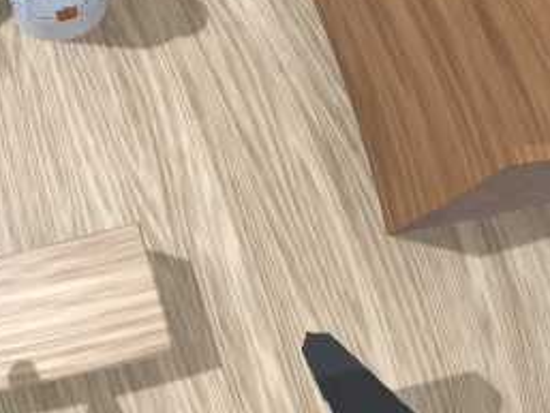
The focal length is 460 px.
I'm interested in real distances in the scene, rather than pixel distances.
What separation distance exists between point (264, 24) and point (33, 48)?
0.121m

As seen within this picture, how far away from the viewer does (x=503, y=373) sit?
0.697ft

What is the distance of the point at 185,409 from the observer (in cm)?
16.7

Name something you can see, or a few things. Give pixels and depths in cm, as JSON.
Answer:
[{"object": "bin", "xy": [420, 43], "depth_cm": 16.9}, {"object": "block", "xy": [35, 315], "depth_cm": 12.6}]

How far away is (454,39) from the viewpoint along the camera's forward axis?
5.93 inches

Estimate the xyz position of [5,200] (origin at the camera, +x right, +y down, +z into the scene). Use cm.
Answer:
(-11.1, -0.2, 16.9)

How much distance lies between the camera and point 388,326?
0.201 m

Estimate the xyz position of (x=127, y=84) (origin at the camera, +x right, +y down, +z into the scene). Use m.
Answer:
(-0.067, -0.057, 0.201)

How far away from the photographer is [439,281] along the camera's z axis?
0.215 meters

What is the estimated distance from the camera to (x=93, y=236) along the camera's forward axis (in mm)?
138

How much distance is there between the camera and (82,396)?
0.156 m

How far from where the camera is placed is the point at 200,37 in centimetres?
22.0
